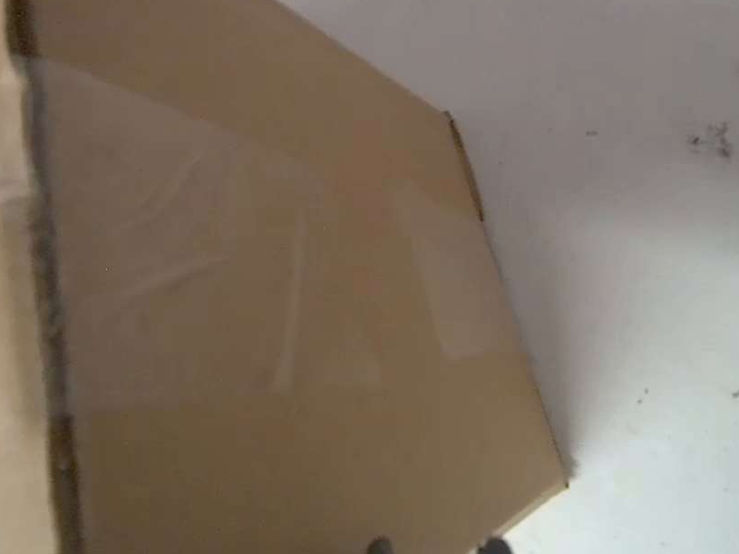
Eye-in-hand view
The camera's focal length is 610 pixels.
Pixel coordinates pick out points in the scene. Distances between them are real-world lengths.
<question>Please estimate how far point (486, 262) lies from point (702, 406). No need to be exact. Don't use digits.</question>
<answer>Eighty millimetres.</answer>
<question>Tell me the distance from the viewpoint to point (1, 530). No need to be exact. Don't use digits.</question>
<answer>Eighty-five millimetres.</answer>
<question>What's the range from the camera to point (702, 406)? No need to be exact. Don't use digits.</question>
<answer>One hundred eighty-one millimetres.</answer>
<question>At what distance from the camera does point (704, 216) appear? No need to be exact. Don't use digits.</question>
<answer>One hundred eighty-two millimetres.</answer>
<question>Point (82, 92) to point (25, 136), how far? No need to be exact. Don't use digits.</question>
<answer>Thirteen millimetres.</answer>
